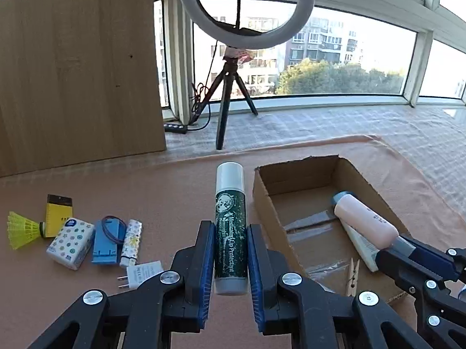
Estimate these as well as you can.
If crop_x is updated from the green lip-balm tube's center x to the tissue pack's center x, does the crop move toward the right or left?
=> left
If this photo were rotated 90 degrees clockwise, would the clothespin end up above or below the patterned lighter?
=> below
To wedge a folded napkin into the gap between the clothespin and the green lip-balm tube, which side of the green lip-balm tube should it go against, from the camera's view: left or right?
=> right
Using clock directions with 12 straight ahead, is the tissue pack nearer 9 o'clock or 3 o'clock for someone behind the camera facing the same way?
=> 9 o'clock
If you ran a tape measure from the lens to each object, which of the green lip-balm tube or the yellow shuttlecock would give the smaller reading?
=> the green lip-balm tube
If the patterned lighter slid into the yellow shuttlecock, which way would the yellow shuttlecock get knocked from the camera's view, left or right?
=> left
